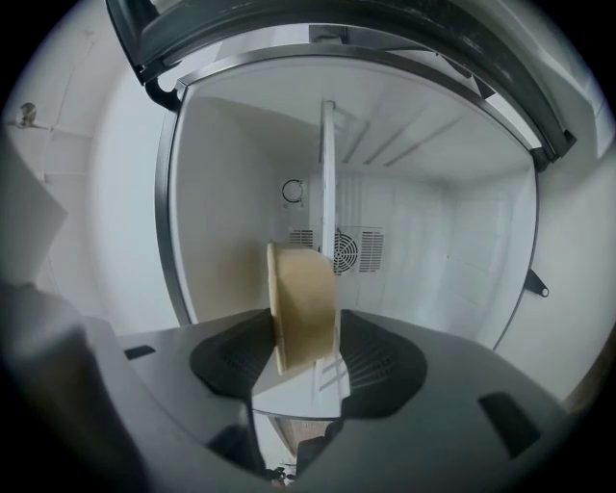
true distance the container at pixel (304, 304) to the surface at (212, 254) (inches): 4.1
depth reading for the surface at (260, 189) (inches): 8.5
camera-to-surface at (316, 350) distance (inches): 3.8
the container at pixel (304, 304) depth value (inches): 3.7
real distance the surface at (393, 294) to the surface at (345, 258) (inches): 5.9
